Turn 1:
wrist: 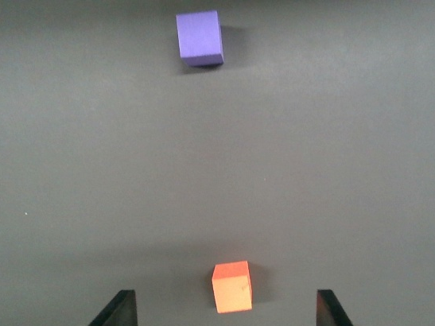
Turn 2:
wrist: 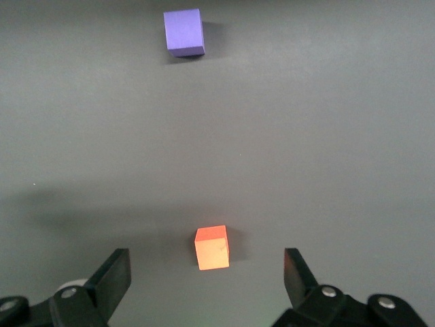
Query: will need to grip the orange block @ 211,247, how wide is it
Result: 2.7 inches.
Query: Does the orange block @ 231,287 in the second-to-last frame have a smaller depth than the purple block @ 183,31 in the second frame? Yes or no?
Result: No.
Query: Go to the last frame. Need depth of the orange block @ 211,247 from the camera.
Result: 20.4 inches.
